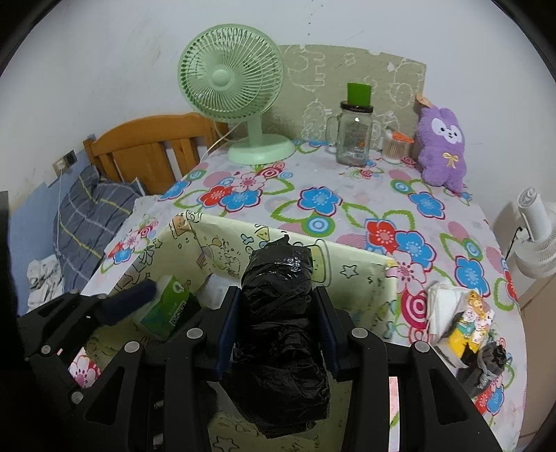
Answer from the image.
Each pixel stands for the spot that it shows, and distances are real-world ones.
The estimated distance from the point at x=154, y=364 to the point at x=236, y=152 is 50 cm.
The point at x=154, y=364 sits 6 cm from the camera.
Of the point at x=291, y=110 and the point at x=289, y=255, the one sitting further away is the point at x=291, y=110.
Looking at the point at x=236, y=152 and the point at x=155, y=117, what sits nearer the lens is the point at x=236, y=152.
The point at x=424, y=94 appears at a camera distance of 35 cm.
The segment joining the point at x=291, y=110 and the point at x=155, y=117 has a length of 49 cm.
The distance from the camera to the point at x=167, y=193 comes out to 42 cm.
